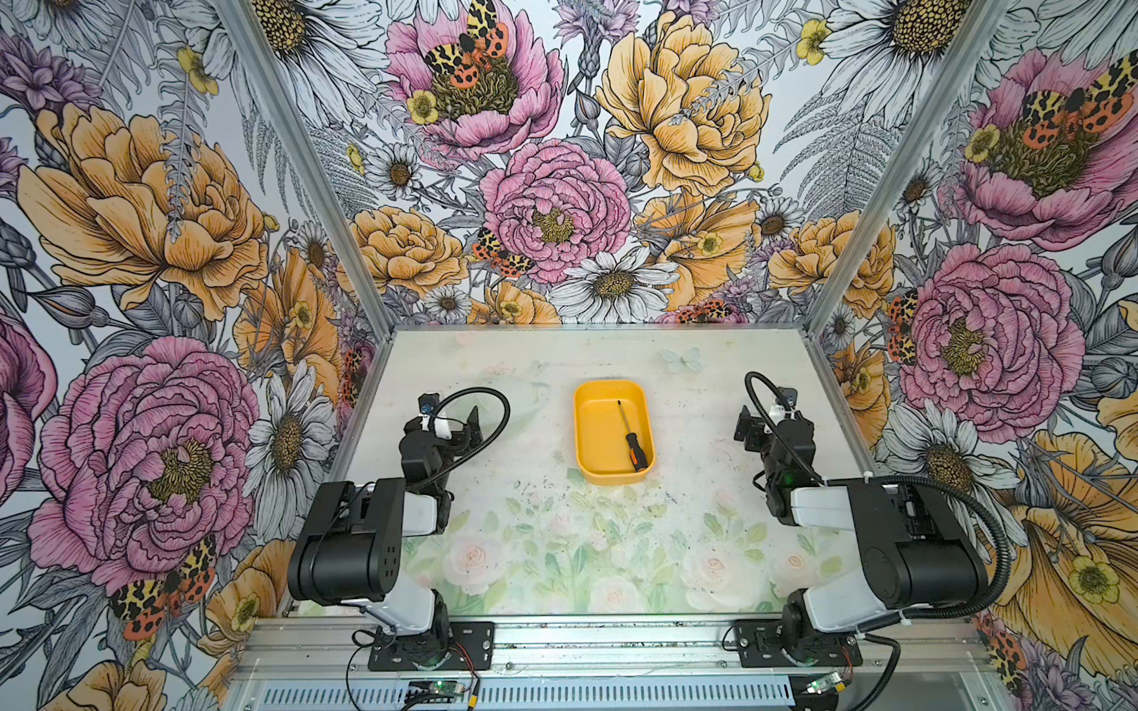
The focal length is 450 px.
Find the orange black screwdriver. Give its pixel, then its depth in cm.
(639, 463), 94.9 cm
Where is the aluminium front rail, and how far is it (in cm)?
(521, 646), 76.6 cm
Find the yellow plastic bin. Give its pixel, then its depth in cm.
(602, 451), 98.4 cm
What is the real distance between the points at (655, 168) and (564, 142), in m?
0.196
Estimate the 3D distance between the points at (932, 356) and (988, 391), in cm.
12.8
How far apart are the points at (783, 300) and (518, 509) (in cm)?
88.3
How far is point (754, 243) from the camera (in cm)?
108.2
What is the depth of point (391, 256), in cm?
110.7
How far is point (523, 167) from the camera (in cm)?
93.9
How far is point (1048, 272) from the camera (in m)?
0.652
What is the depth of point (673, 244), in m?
1.082
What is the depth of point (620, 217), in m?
1.027
